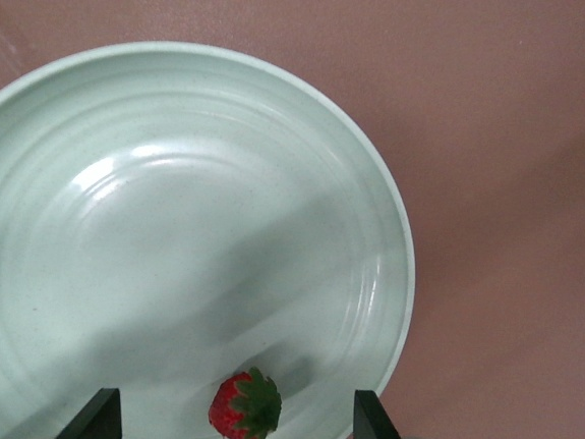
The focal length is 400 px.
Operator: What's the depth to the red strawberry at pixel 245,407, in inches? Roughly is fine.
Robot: Close to 7 inches.
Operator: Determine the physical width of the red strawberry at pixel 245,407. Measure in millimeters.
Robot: I'd estimate 32 millimeters.
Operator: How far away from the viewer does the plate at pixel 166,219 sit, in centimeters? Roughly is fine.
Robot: Roughly 17 centimeters.
